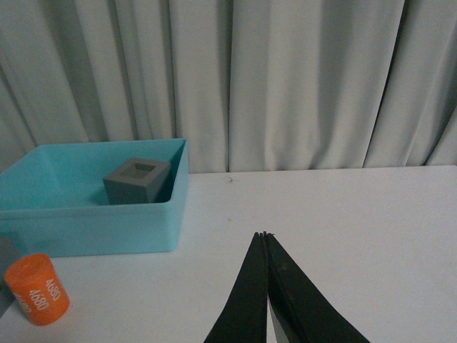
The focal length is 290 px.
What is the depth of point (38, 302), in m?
0.335
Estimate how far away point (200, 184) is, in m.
0.637
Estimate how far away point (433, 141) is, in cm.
65.5
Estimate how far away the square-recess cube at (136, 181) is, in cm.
49.6
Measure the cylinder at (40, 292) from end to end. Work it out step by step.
Physical span ≈ 9.0 cm
Opposite edges: (20, 258), (57, 319)
Span in pixels = √((57 − 20)² + (319 − 258)²) = 71 px
